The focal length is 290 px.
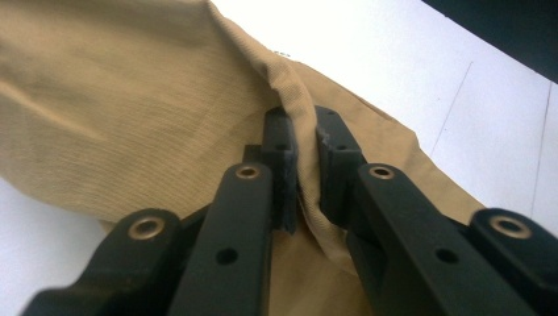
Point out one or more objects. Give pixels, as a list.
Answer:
- tan cloth [132,99]

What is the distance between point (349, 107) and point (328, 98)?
0.017 metres

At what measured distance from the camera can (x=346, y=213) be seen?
9.3cm

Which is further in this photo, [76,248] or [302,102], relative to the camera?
[76,248]

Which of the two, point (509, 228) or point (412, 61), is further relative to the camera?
point (412, 61)

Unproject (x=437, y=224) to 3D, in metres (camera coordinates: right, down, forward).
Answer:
(0.034, 0.014, 0.061)

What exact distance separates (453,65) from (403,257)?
0.321 m

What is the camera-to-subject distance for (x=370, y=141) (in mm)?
208

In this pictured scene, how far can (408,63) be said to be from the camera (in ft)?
0.935

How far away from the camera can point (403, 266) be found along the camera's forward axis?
0.056 m

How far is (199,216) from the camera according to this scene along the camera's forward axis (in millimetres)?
77

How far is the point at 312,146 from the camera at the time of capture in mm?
105

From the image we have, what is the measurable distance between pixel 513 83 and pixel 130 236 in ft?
1.324

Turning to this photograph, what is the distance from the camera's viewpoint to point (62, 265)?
137mm

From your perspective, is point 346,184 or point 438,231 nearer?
point 438,231

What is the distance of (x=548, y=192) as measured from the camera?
0.248m

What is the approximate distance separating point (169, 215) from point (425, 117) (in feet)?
0.817

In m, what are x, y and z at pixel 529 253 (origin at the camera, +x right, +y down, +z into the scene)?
(0.049, 0.019, 0.056)
